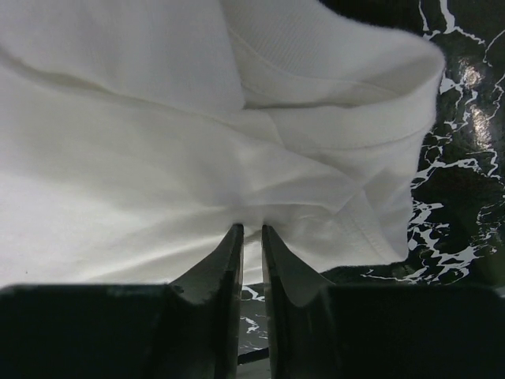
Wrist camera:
> Determine the axial distance between the fingertips and the white cloth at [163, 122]. Answer in millimetres. Tell me briefly.
About 5 millimeters.
> How far to the left or right of where the gripper is pointing is the white cloth, in millimetres? Tell me briefly.
Probably 30 millimeters to the left.
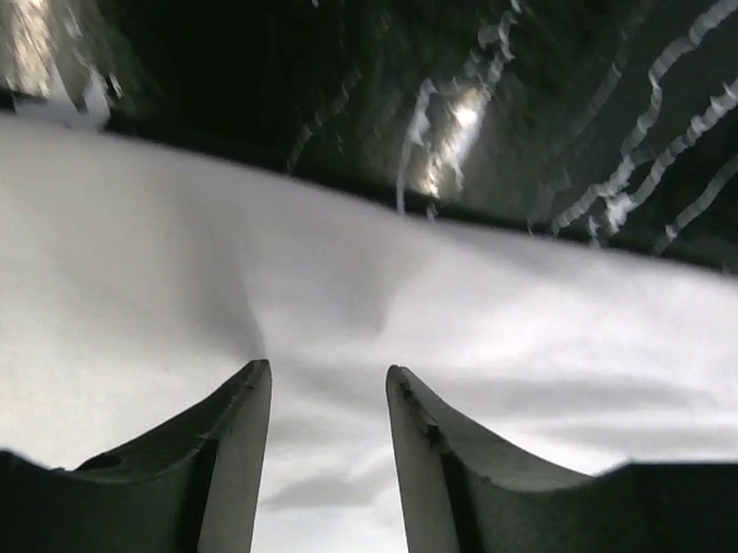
> Determine the axial distance between the fingertips and the white fabric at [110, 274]. Answer in millimetres. Tell me briefly.
About 6 millimeters.
> How far to the left or right of where the gripper is pointing is the white fabric, in millimetres? Tell me briefly.
Probably 56 millimeters to the left.
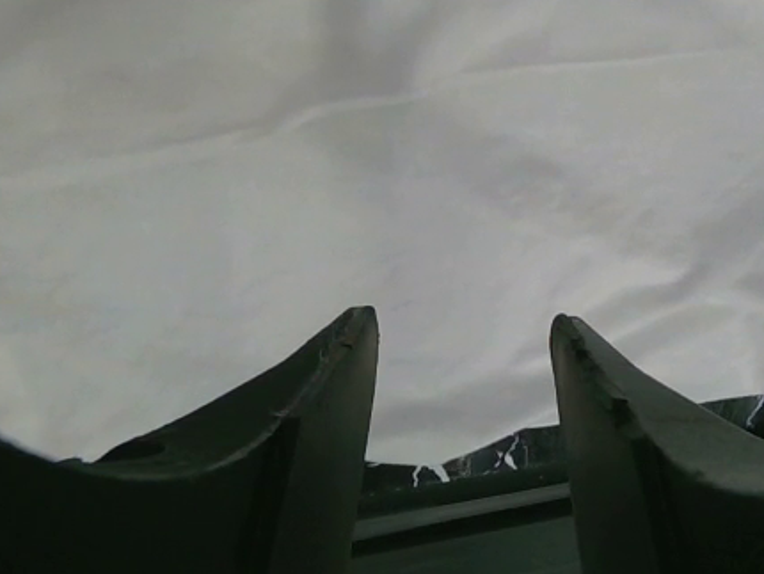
> Determine the axial distance between the fingertips and the white fabric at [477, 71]. Answer in millimetres. Tell me briefly.
About 107 millimeters.
> How far to the left or right of where the gripper is pointing is the white fabric, in millimetres? Tell me briefly.
Probably 2 millimeters to the right.
